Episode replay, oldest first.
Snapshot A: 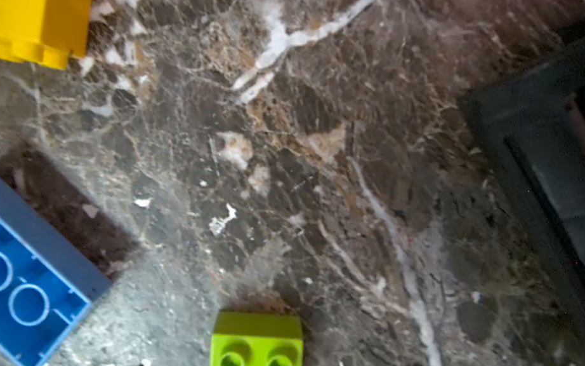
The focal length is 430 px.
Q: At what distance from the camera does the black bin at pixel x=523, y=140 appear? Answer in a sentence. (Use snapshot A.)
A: It's about 12.8 cm away.
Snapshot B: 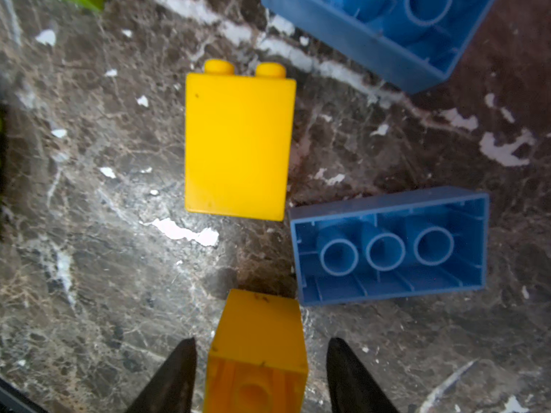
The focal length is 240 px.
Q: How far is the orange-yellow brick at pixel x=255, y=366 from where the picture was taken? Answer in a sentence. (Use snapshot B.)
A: Its depth is about 7.6 cm.
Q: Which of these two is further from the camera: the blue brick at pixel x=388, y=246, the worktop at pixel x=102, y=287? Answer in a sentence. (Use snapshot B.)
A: My answer is the worktop.
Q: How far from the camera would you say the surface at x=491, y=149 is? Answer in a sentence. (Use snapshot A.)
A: The surface at x=491, y=149 sits about 13.7 cm away.
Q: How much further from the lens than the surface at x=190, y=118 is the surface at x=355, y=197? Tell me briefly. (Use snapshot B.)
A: About 3.7 cm further away.
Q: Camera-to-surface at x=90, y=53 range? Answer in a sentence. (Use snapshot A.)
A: The camera is 15.4 cm from the surface at x=90, y=53.
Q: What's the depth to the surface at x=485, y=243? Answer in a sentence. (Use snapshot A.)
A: It's roughly 16.9 cm from the lens.
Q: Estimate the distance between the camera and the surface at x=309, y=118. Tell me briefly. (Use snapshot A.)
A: About 16.0 cm.
